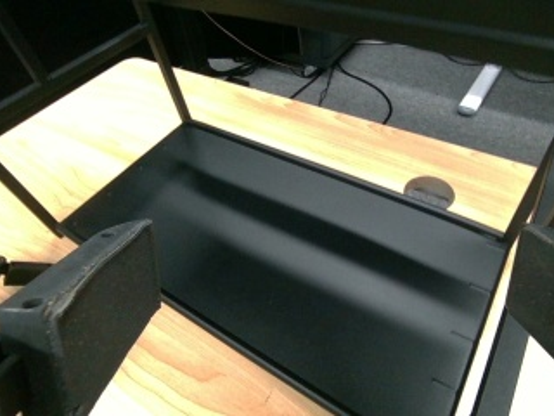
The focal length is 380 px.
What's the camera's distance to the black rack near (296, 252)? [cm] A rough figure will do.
33 cm.
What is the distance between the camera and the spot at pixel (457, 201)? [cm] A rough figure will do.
35 cm.
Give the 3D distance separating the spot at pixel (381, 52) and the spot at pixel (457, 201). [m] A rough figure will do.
1.78 m.
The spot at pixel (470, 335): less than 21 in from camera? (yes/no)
Yes.
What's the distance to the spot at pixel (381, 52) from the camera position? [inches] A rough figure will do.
75 in.
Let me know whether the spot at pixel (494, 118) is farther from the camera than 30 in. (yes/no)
Yes.
